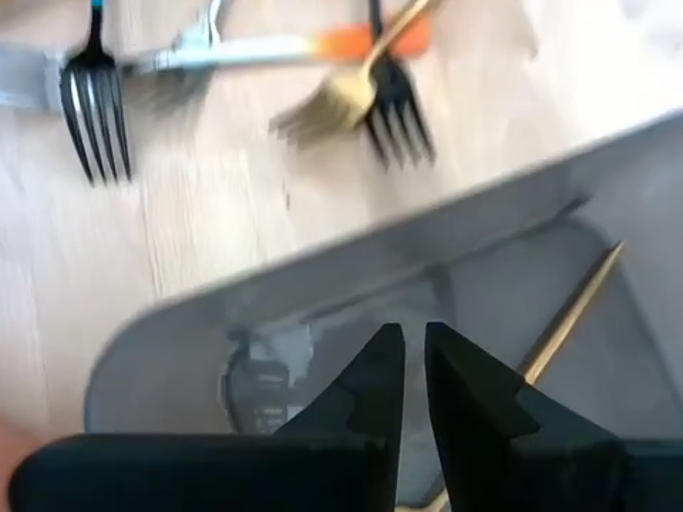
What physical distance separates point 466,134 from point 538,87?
43mm

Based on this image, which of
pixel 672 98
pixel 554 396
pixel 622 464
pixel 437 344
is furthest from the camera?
pixel 672 98

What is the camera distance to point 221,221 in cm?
19.7

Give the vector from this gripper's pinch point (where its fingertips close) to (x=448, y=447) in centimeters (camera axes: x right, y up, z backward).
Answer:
(0.3, -1.5, 2.6)

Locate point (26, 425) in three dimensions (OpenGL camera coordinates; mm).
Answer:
(-121, -66, -183)

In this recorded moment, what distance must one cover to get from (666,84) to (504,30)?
0.08m

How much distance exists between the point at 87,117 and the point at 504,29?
0.19 metres

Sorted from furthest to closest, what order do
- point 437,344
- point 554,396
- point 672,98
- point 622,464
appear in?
point 672,98 > point 554,396 > point 437,344 > point 622,464

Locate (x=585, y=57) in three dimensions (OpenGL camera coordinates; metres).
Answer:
(0.116, 0.095, -0.212)

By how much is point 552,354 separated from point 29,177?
9.16 inches

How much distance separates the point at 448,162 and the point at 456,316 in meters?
0.07

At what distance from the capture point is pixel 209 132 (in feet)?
0.67

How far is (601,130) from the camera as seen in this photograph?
0.676 feet

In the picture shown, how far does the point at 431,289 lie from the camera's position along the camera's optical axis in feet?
0.63

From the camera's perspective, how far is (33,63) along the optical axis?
0.21 m

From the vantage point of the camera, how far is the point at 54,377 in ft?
0.61

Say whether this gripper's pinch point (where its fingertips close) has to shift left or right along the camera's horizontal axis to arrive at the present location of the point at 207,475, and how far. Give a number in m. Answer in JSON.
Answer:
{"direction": "left", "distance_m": 0.027}

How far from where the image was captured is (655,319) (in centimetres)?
19.2

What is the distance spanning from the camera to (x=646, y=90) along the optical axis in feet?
0.69

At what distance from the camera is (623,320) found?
19.2 cm

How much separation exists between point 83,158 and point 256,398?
121 millimetres

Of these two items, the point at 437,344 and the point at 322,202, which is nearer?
the point at 437,344

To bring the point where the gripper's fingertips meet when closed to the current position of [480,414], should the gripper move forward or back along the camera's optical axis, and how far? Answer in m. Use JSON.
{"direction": "back", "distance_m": 0.042}

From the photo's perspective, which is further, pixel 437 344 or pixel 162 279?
pixel 162 279

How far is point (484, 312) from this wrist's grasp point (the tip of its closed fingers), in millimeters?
94

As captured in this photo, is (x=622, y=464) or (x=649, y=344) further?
(x=649, y=344)

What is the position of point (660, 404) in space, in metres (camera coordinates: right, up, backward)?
(0.136, -0.063, -0.186)
